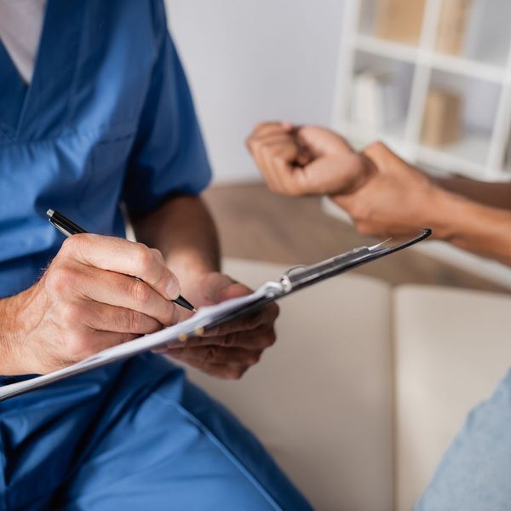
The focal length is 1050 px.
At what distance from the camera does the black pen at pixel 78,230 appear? Depth: 76.8 cm.
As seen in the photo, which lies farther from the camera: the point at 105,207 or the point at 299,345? The point at 299,345 is more distant.
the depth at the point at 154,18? Approximately 91.4 cm.
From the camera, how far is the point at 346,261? I'd say 72.8 cm.
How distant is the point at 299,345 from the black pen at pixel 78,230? Estimated: 38.0 cm.
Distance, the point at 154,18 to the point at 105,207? Just about 17.1 cm.
